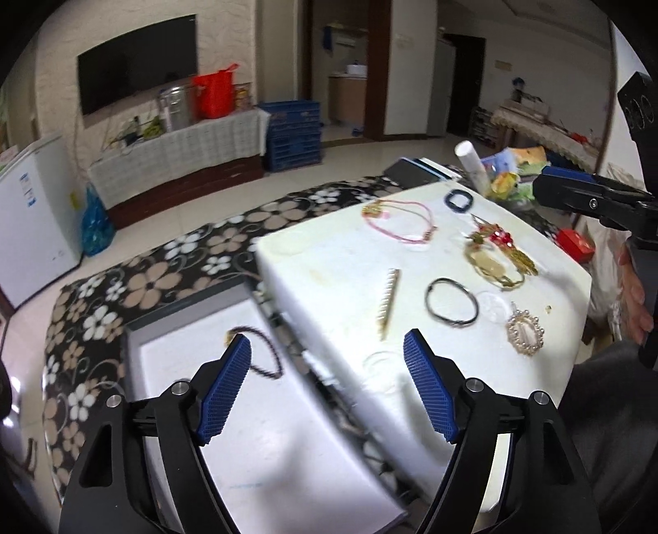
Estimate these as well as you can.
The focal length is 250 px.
Work out whether the spot at (140, 236) or the spot at (418, 281) is the more distant one.
A: the spot at (140, 236)
B: the spot at (418, 281)
Answer: A
Work out whether the spot at (212, 88) or the gold bar clip at (389, 302) is the more distant one.
A: the gold bar clip at (389, 302)
B: the spot at (212, 88)
Answer: B
Work out whether the spot at (378, 112) or the spot at (502, 277) is the more distant one.
A: the spot at (378, 112)
B: the spot at (502, 277)
Answer: A
